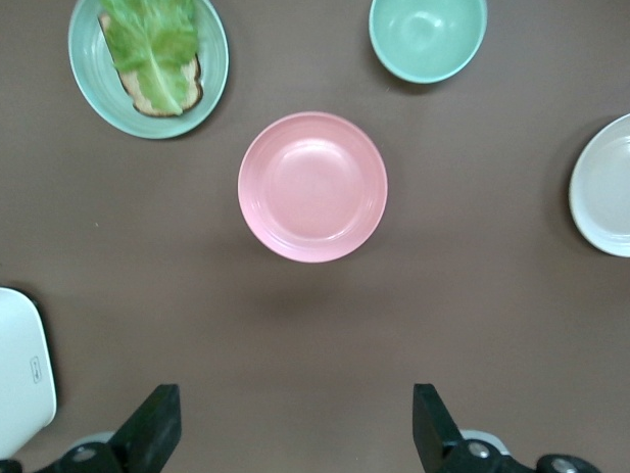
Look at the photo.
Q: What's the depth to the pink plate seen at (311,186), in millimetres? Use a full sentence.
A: The pink plate seen at (311,186) has a depth from the camera of 548 mm.
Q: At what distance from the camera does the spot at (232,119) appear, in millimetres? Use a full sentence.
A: The spot at (232,119) lies at roughly 538 mm from the camera.
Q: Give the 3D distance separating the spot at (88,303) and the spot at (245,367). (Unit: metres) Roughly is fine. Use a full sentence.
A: The vector from the spot at (88,303) to the spot at (245,367) has a length of 0.25 m.
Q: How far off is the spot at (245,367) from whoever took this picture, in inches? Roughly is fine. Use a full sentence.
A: The distance between the lens and the spot at (245,367) is 24 in.
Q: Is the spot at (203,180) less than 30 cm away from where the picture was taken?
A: nope
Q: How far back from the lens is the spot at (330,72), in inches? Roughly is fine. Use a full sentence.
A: Looking through the camera, the spot at (330,72) is about 21 in away.
